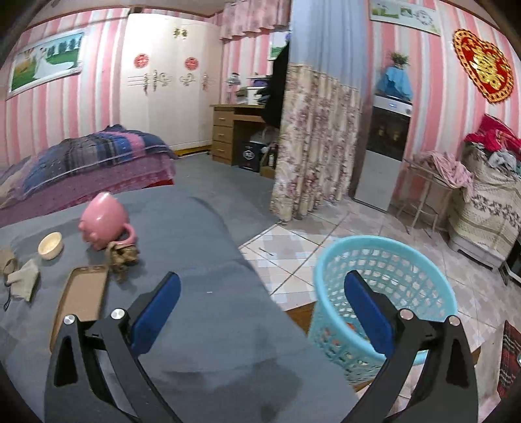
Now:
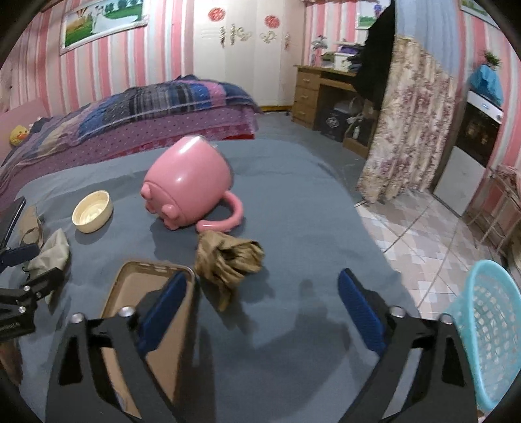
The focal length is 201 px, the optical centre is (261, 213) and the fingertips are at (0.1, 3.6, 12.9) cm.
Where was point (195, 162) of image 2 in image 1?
[106, 208]
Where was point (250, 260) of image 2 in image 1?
[131, 254]
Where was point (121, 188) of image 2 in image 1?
[67, 230]
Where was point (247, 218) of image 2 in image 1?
[139, 238]
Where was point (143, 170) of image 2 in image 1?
[79, 217]
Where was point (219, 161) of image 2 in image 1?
[119, 207]
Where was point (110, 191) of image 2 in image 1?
[61, 232]
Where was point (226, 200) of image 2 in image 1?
[126, 229]
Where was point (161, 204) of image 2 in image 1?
[90, 233]
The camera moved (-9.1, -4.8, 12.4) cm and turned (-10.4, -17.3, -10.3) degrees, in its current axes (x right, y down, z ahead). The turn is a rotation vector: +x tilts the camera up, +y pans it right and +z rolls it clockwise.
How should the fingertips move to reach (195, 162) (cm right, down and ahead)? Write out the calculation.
In image 1: (106, 208)
Lens distortion: too large to triangulate
Depth by eye ≈ 16.7 cm
Right of the camera ≈ -5.8 cm
Down from the camera ≈ -4.5 cm
From the fingertips = (right, down, depth) − fingertips = (-5.8, -4.5, 16.7) − (0.1, 3.6, 12.9) = (-5.9, -8.1, 3.8) cm
Between the fingers? no
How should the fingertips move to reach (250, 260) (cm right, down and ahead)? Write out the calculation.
In image 1: (131, 254)
Lens distortion: large, but it mostly cancels out here
Without the rotation = (131, 254) rotated by (10.4, 17.3, 10.3) degrees = (204, 199)
Disparity in y = 199 − 260 = -61 px
Pixels from centre = 199 − 213 = -14 px
Depth = (focal length × move down − pixels from centre × move ahead) ÷ disparity = (201 × (-4.8) − (-14) × 12.4) ÷ (-61) = (-964.8 − (-173.6)) ÷ (-61) = -791.2 ÷ (-61) = 13.0 cm
Right of the camera = (x − centre x) × depth ÷ focal length = (250 − 261) × 13.0 ÷ 201 = -0.7 cm
Down from the camera = (y − centre y) × depth ÷ focal length = (260 − 213) × 13.0 ÷ 201 = 3.0 cm
From the fingertips = (right, down, depth) − fingertips = (-0.7, 3.0, 13.0) − (0.1, 3.6, 12.9) = (-0.8, -0.6, 0.1) cm
Between the fingers? yes
